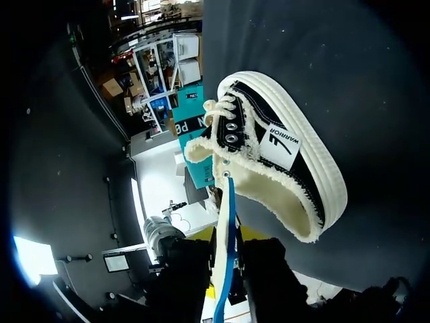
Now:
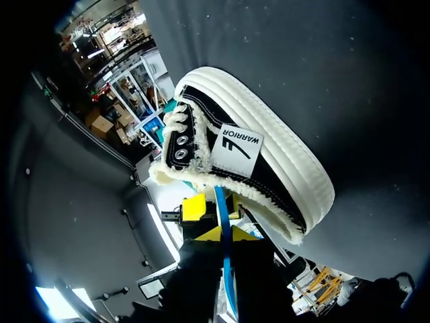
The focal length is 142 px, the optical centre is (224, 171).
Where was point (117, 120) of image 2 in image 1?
[128, 88]
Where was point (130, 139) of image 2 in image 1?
[134, 111]
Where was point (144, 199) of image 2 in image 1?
[129, 173]
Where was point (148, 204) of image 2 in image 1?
[132, 180]
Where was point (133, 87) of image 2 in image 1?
[154, 61]
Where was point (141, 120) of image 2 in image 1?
[150, 95]
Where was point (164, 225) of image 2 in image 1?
[142, 205]
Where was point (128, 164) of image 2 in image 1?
[124, 134]
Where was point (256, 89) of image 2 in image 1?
[301, 105]
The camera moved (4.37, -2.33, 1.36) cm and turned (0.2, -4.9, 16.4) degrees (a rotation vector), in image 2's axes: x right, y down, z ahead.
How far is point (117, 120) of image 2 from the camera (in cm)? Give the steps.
Match in image 1: (128, 88)
Lens distortion: too large to triangulate
Depth ≈ 208.1 cm
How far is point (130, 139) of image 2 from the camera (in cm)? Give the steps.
Match in image 1: (134, 111)
Lens distortion: too large to triangulate
Depth ≈ 285.1 cm
